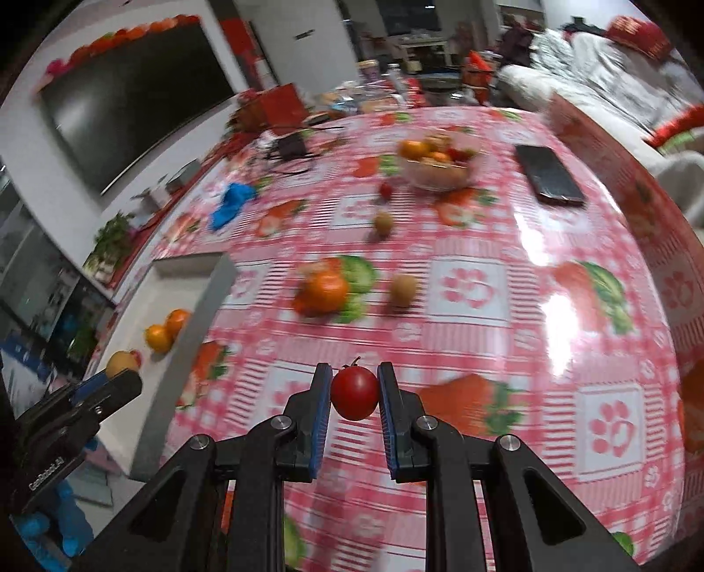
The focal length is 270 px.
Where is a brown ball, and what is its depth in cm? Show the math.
Pixel: (404, 284)
Endpoints: (400, 307), (405, 274)
Apparent size = sqrt((405 - 400)^2 + (307 - 274)^2) = 33 px
Actual size ≈ 2.6 cm
Depth = focal length * actual size / apparent size = 270 * 2.6 / 33 = 21.3 cm
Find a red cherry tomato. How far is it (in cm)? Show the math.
Pixel: (355, 386)
Endpoints: (336, 409), (374, 374)
Apparent size = sqrt((374 - 336)^2 + (409 - 374)^2) = 52 px
Actual size ≈ 2.3 cm
Depth = focal length * actual size / apparent size = 270 * 2.3 / 52 = 11.9 cm
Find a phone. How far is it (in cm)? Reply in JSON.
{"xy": [553, 183], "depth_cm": 25.4}
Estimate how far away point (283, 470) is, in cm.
6.6
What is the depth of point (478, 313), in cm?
20.0
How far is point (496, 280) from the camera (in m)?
0.21
